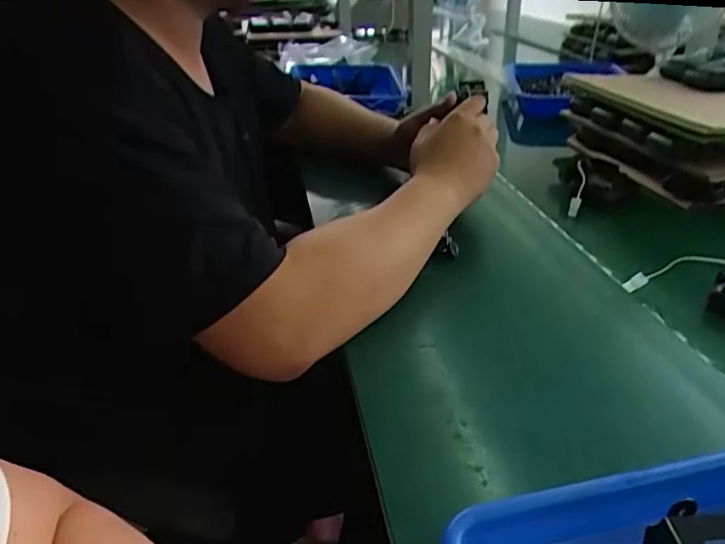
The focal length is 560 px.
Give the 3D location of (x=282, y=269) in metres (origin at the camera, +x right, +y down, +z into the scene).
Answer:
(-0.062, -0.002, 0.432)

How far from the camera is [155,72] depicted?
54.9 centimetres

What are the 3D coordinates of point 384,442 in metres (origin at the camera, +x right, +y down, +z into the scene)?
(0.017, 0.133, 0.437)

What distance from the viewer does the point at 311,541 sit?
1.016 m

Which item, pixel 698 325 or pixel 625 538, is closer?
pixel 625 538

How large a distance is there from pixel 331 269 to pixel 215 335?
10.5cm

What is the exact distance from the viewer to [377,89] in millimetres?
1160

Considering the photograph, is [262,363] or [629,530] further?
[262,363]

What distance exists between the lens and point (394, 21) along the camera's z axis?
192.7cm

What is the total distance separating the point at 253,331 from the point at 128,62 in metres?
0.327

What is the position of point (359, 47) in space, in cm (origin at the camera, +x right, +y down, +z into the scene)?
(-0.9, -55.7, 138.8)

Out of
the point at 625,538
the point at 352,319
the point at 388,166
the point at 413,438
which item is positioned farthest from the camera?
the point at 388,166

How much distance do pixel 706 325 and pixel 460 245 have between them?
0.255 metres

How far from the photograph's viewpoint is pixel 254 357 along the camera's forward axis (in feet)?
1.483

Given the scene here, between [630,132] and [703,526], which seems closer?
[703,526]

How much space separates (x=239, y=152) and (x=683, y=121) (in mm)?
614

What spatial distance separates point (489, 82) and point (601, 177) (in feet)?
6.238

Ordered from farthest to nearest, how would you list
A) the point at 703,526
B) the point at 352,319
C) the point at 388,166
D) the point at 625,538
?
the point at 388,166
the point at 352,319
the point at 625,538
the point at 703,526

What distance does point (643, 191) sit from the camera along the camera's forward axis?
28.91 inches

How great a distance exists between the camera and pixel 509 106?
1.446m

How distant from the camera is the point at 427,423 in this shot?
1.424ft

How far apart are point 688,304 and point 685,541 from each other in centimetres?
35.6

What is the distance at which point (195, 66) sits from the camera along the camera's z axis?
2.332 ft
